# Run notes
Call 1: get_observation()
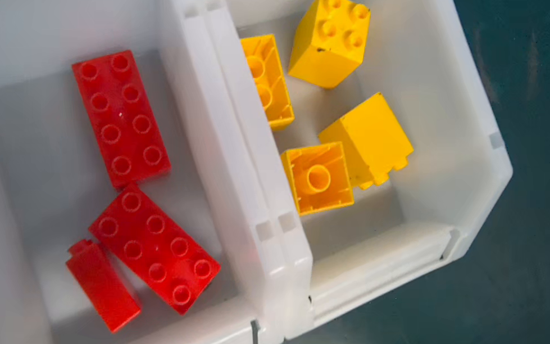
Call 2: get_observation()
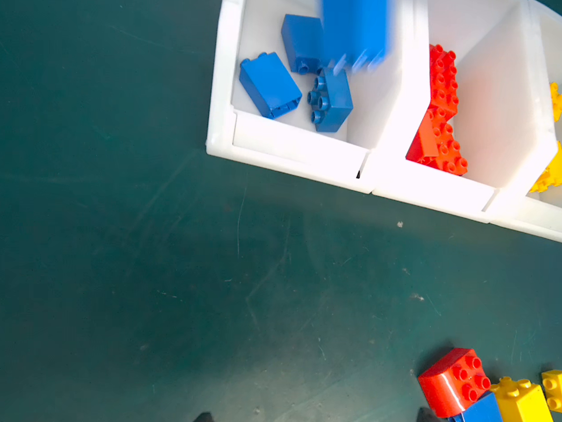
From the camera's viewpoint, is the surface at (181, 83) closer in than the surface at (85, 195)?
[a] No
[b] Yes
[a]
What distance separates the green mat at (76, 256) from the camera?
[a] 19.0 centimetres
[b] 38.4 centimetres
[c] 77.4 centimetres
[a]
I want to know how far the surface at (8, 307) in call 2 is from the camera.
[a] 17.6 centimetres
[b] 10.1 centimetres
[a]
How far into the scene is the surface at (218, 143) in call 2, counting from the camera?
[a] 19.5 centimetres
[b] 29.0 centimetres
[a]
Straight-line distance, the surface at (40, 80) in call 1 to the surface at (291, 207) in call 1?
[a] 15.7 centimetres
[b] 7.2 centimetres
[a]
